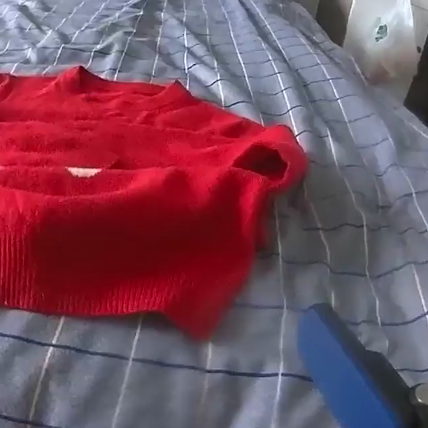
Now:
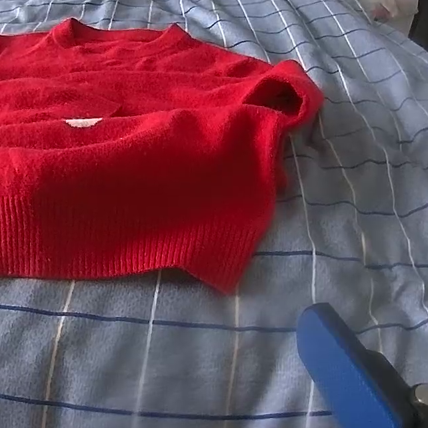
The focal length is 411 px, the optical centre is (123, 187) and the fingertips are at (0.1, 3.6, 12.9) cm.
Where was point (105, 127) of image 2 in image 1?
[103, 178]
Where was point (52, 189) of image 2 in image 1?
[50, 232]
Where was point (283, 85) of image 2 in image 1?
[270, 151]
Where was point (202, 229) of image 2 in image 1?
[183, 279]
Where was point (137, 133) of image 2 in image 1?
[132, 188]
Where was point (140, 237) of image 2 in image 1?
[127, 282]
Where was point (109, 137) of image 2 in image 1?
[106, 188]
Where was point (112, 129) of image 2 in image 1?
[109, 181]
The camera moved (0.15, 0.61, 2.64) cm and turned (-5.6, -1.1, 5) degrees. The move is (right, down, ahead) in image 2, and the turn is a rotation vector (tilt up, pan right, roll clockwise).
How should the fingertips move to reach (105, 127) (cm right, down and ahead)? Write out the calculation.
Same point in image 1: (103, 178)
Lens distortion: too large to triangulate
Depth: about 29.5 cm
Right of the camera = (x - centre x) * depth / focal length = (105 - 123) * 29.5 / 411 = -1.3 cm
Down from the camera = (y - centre y) * depth / focal length = (127 - 187) * 29.5 / 411 = -4.3 cm
From the fingertips = (right, down, depth) - fingertips = (-1.3, -4.3, 29.5) - (0.1, 3.6, 12.9) = (-1.4, -7.9, 16.6) cm
Between the fingers? no
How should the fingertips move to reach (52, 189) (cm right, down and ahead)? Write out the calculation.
Same point in image 1: (50, 232)
Lens distortion: small
With the camera's turn undone = (50, 232) rotated by (5.6, 1.1, -5) degrees = (61, 197)
Disparity in x = 61 - 52 = 9 px, too small to triangulate
Depth: about 23.8 cm
Right of the camera = (x - centre x) * depth / focal length = (52 - 123) * 23.8 / 411 = -4.1 cm
Down from the camera = (y - centre y) * depth / focal length = (189 - 187) * 23.8 / 411 = 0.1 cm
From the fingertips = (right, down, depth) - fingertips = (-4.1, 0.1, 23.8) - (0.1, 3.6, 12.9) = (-4.2, -3.5, 10.9) cm
Between the fingers? no
